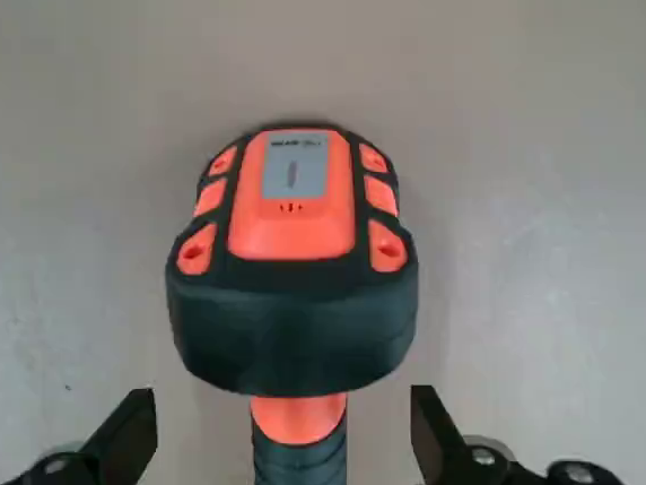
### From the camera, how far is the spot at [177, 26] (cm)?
16.5cm

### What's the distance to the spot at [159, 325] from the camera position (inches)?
7.7in

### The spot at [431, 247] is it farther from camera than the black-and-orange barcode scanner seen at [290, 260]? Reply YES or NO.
YES

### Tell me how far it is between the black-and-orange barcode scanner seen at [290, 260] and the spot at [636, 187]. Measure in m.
0.156m

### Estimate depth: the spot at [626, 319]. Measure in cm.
19.4cm

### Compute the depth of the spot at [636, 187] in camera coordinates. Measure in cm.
18.1cm

